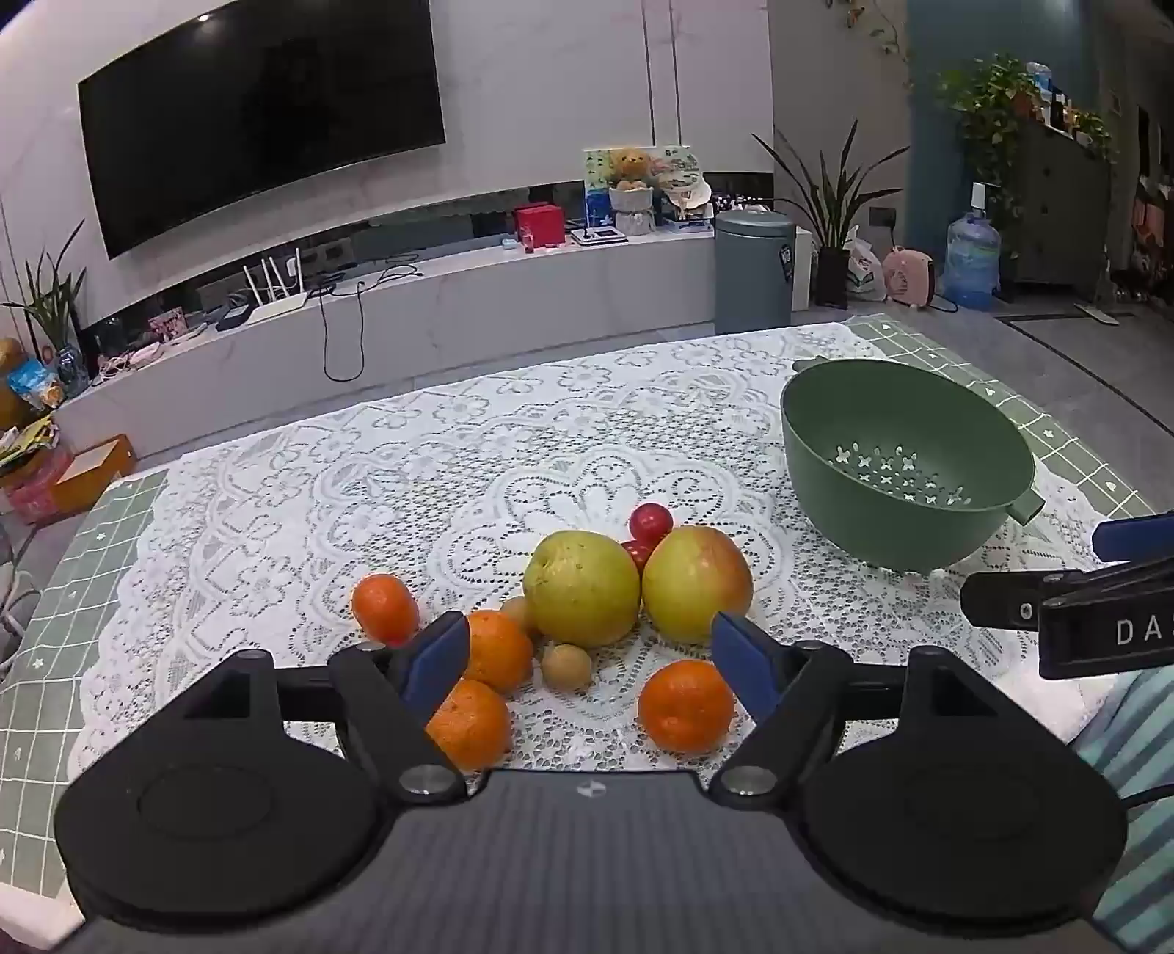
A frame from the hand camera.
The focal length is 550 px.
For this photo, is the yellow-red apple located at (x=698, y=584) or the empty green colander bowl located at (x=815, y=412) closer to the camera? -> The yellow-red apple
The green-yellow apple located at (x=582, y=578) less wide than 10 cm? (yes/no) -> Yes
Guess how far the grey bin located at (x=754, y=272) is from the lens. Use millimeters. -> Roughly 1480 mm
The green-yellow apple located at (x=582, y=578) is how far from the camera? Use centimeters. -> Roughly 28.1 cm
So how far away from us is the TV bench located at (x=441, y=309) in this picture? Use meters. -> Roughly 1.521 m
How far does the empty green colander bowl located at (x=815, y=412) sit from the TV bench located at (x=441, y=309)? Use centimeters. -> Roughly 135.7 cm
